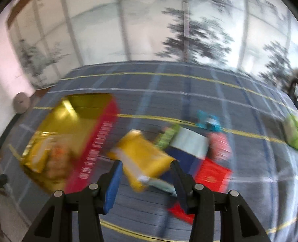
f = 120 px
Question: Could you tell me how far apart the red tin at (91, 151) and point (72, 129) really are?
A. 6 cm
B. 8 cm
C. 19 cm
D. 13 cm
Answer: D

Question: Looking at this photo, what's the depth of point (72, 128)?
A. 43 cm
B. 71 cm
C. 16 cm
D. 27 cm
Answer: D

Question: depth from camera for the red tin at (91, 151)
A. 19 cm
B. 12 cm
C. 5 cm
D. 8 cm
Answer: A

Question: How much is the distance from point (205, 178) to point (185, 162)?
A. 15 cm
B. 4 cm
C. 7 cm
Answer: B

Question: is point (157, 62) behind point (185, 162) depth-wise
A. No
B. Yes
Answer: B

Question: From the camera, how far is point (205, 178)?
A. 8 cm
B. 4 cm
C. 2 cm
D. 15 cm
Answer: D

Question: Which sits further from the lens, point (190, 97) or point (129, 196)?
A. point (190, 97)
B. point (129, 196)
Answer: A

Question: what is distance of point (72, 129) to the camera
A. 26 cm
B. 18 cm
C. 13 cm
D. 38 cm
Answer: A

